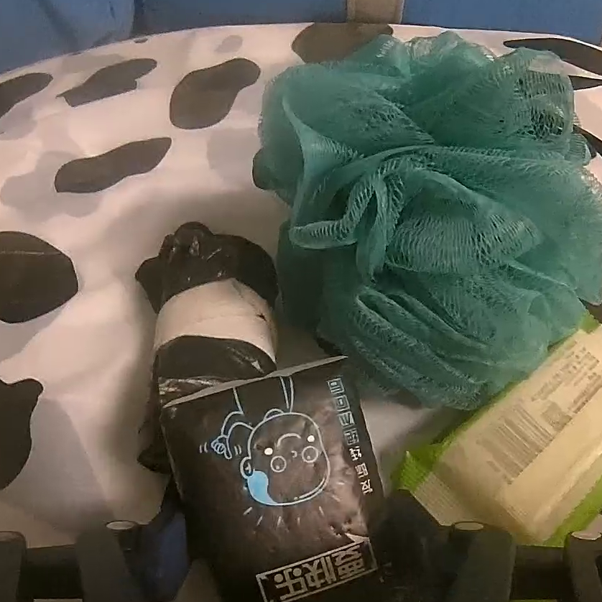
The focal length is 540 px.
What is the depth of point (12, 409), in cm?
18.4
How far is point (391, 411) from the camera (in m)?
0.183
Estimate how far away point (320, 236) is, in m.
0.135
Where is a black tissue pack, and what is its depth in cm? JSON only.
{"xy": [274, 465], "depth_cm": 12.5}
